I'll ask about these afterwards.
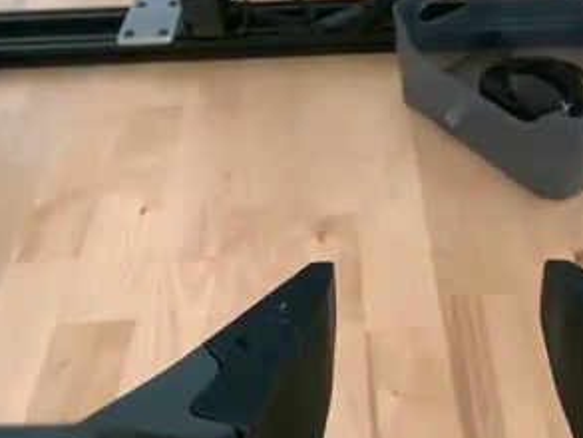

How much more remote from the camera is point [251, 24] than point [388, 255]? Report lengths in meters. ~0.18 metres
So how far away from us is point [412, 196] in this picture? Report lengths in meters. ~0.46 metres
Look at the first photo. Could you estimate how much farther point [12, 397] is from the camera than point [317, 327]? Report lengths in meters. ~0.30 metres
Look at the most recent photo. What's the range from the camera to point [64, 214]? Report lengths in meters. ~0.48 metres
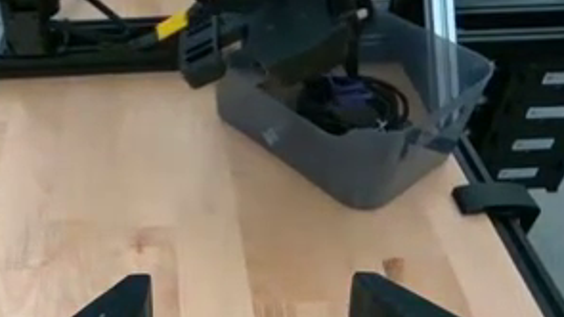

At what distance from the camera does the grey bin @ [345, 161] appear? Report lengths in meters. ~0.45 metres
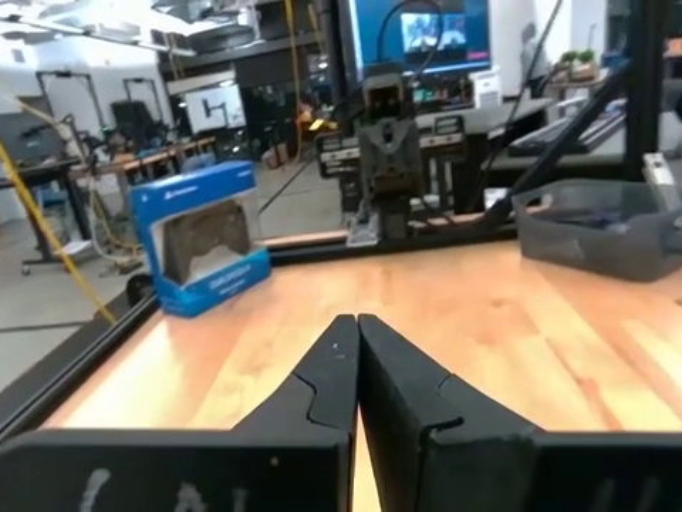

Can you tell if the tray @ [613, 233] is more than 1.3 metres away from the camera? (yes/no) No
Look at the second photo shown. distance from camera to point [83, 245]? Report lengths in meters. ~0.42 metres
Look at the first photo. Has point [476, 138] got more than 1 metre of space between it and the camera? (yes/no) No
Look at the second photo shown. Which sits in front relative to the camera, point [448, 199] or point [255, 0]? Point [255, 0]
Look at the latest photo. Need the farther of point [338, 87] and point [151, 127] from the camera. Point [151, 127]
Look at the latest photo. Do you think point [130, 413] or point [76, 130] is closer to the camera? Point [130, 413]
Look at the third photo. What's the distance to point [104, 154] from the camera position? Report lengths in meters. ~4.70 metres
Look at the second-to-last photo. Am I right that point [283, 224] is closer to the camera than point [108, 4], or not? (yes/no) Yes
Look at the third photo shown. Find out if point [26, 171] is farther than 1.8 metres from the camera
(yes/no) Yes
